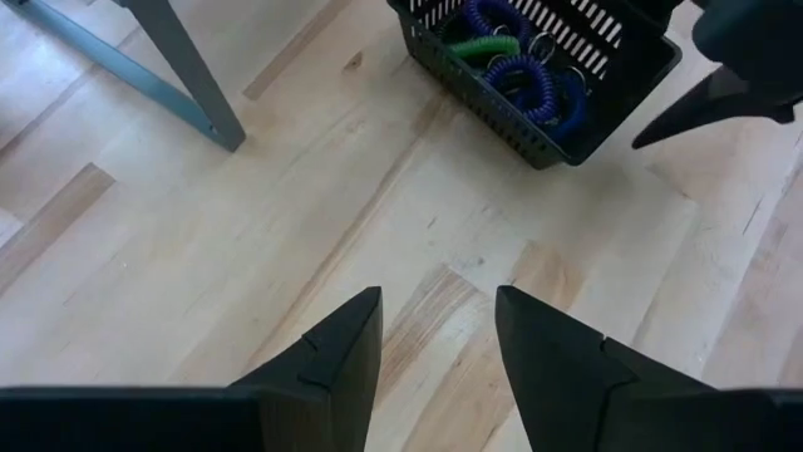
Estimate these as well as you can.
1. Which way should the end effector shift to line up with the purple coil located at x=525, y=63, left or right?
The purple coil located at x=525, y=63 lies to the gripper's right.
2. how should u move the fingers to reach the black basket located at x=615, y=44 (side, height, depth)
Expressed in the hand's own frame, the displacement to the black basket is 130 mm right, 80 mm up and 199 mm forward.
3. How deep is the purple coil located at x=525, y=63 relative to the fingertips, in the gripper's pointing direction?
Along the tool axis, the purple coil located at x=525, y=63 sits beyond the tool tip by 191 mm.
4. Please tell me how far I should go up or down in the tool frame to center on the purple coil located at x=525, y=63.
The up/down move of the end effector in its own frame that lines it up with the purple coil located at x=525, y=63 is 67 mm up.
